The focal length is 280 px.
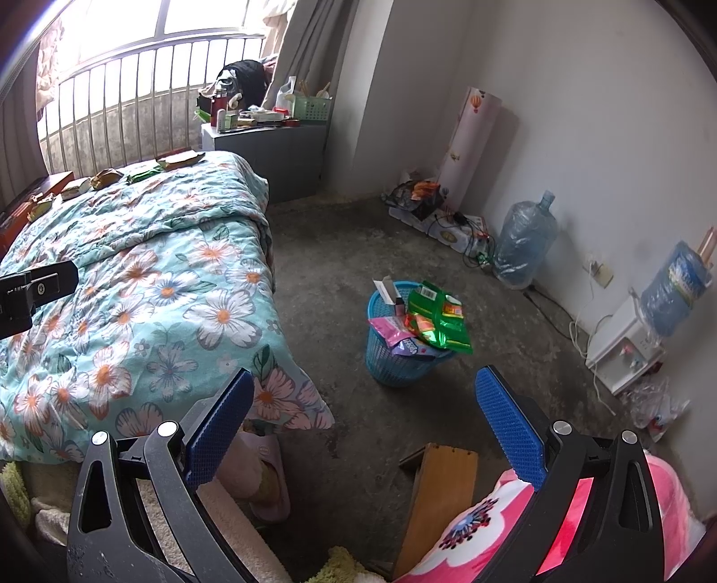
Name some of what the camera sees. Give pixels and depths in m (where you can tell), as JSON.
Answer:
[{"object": "wooden stool", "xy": [442, 489], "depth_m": 0.406}, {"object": "green bag", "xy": [437, 321], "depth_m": 0.651}, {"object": "blue basket", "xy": [395, 358]}, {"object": "pink cushion", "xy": [510, 515]}, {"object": "white appliance", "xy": [623, 354]}, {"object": "grey cabinet", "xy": [287, 152], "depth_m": 1.119}]

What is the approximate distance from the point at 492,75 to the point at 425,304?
136.8 cm

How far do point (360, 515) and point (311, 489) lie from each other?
12.9cm

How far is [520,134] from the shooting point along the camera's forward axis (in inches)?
42.34

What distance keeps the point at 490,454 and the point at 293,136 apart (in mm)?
1437

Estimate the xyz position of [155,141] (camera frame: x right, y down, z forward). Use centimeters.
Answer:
(-172.3, -124.8, 148.1)

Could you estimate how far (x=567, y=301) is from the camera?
1181 mm

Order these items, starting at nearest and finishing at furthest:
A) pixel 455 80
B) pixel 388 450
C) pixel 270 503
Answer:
pixel 270 503, pixel 388 450, pixel 455 80

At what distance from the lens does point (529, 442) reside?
66mm

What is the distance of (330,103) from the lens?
3.625ft

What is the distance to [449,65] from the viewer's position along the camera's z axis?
109.6cm

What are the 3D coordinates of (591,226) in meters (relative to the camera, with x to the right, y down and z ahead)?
(1.076, -0.327, 0.963)

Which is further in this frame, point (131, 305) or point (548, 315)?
point (548, 315)

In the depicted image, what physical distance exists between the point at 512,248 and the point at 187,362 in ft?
4.24

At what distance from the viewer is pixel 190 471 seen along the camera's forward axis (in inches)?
2.12

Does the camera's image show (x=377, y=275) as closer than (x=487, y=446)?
No

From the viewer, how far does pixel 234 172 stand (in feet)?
1.44

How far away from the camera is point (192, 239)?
0.946ft
